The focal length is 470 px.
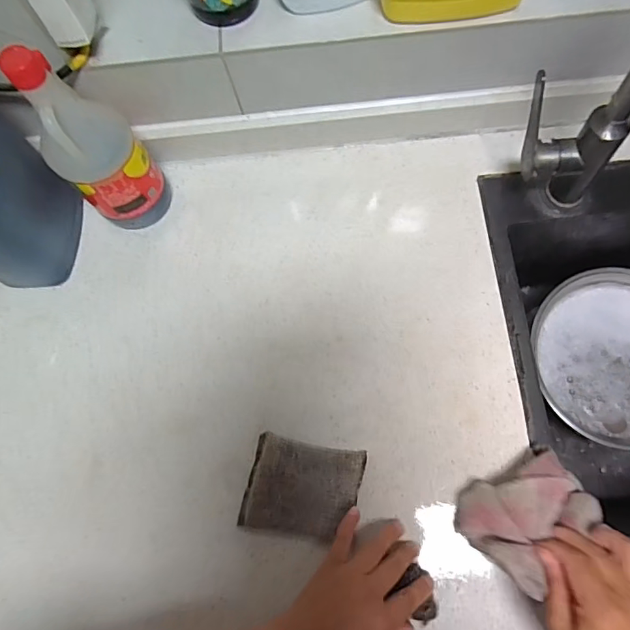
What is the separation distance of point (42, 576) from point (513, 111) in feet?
2.43

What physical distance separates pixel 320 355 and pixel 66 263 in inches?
12.79

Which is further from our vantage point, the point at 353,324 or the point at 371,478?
the point at 353,324

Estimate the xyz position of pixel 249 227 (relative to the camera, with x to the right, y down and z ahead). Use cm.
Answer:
(-7.5, -10.4, 59.1)

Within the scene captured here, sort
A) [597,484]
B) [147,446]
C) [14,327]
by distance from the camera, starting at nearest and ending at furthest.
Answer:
[147,446], [14,327], [597,484]

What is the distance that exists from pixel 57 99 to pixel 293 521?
0.45 meters

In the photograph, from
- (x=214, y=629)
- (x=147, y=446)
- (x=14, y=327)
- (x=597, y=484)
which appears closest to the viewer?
(x=214, y=629)

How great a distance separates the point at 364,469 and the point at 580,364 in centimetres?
38.5

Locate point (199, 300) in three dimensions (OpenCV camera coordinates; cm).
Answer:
(-13.0, -1.4, 57.0)

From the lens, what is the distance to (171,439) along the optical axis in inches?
20.46

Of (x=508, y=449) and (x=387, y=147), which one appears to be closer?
(x=508, y=449)

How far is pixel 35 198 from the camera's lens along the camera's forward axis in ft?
1.77

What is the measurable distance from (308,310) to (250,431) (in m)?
0.15

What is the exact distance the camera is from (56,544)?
0.50m

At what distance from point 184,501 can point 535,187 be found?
0.54 metres

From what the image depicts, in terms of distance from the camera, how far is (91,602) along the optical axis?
0.48 m

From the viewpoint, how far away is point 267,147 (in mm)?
635

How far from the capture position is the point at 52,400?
552 mm

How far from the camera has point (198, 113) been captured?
0.57 m

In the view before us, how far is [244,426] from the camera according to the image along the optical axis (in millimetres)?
516

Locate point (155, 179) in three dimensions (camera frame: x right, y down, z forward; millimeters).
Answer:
(-176, -152, 564)

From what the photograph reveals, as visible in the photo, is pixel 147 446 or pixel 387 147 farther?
pixel 387 147

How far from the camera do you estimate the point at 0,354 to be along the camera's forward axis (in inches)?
23.20
